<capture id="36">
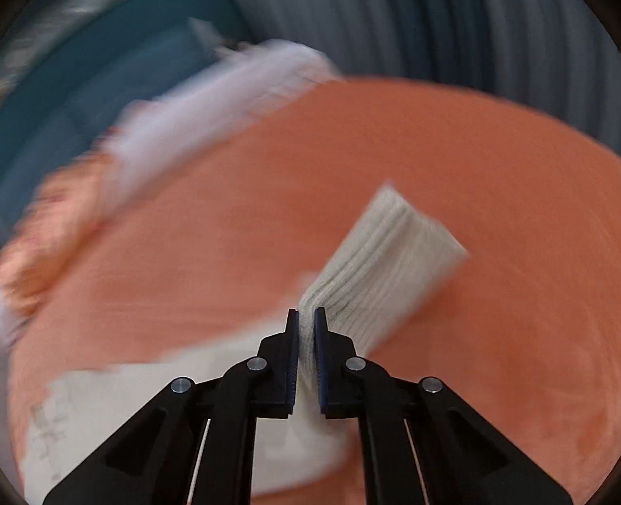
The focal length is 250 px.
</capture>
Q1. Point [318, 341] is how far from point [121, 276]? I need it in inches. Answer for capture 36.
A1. roughly 16.3 in

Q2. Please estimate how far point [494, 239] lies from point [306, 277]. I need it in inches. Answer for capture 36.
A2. roughly 7.1 in

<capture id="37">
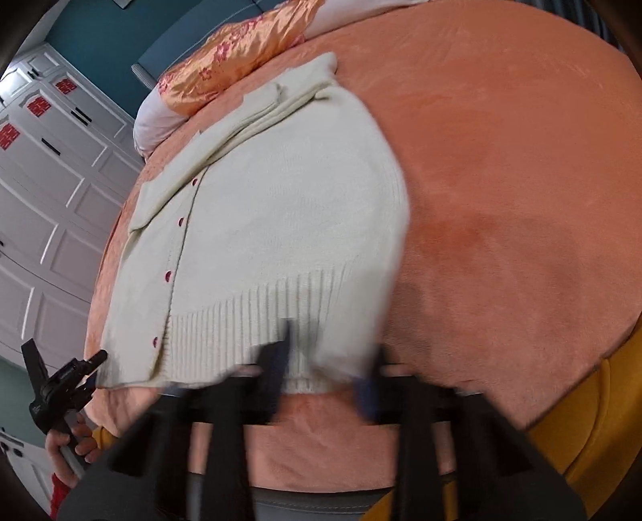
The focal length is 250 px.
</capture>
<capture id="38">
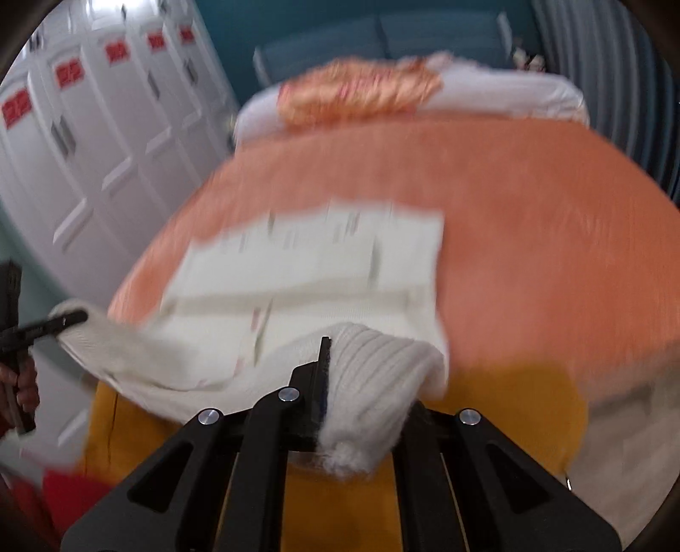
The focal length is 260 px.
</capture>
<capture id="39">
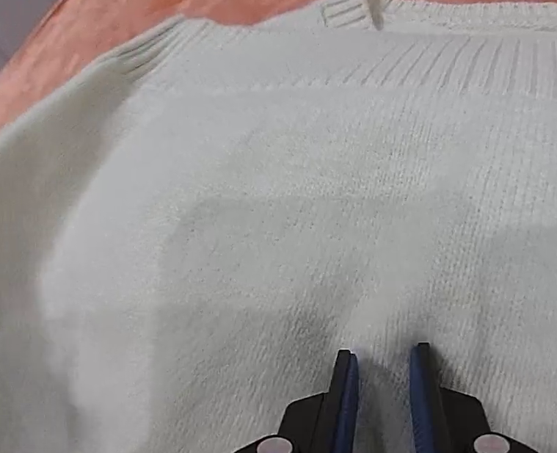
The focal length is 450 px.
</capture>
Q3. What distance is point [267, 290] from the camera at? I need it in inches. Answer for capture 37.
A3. roughly 6.1 in

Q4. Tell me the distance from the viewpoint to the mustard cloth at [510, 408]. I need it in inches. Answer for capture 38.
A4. roughly 7.8 in

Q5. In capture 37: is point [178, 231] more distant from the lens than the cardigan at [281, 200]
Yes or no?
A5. yes

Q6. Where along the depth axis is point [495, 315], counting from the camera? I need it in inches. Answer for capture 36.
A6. roughly 5.7 in

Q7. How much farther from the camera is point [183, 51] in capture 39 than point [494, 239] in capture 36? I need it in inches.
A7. 2.9 in

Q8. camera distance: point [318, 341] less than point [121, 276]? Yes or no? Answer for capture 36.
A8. yes

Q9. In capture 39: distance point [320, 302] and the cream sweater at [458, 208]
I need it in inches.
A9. roughly 2.0 in

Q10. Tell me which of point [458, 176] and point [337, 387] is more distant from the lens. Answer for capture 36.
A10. point [458, 176]

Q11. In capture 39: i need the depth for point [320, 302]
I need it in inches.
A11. roughly 5.3 in

